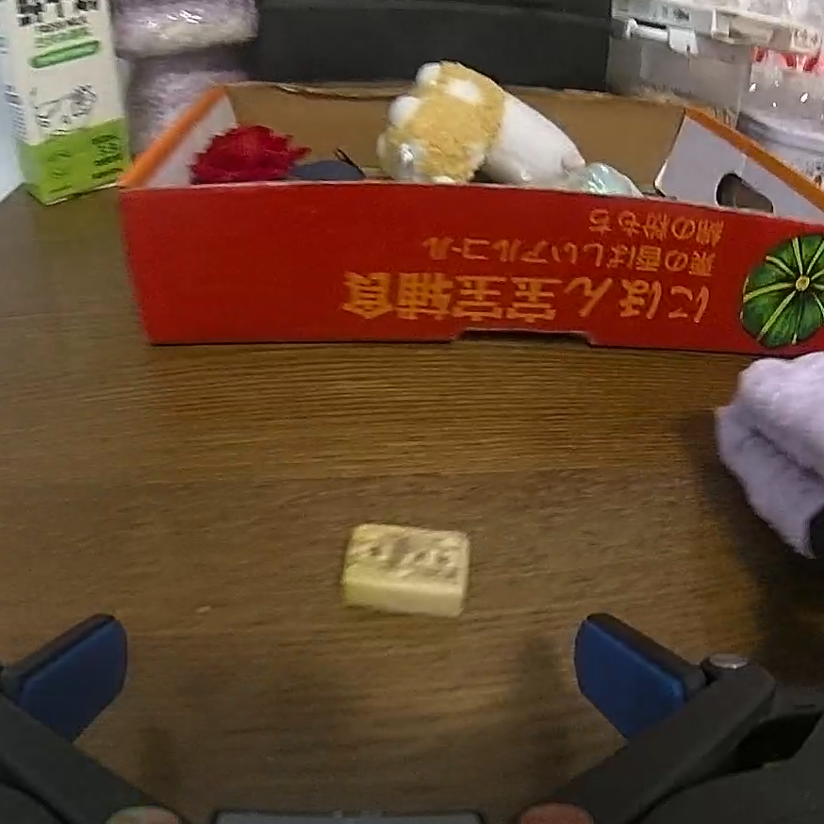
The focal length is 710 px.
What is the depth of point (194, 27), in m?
0.42
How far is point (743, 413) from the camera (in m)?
0.20
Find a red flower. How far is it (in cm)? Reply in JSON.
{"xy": [243, 154], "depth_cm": 32.0}
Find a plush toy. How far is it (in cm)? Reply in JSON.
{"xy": [457, 121], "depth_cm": 36.1}
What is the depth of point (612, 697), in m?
0.12
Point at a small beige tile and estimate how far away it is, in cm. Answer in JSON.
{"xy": [405, 582], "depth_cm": 17.8}
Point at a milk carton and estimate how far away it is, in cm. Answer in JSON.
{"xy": [57, 37], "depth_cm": 38.6}
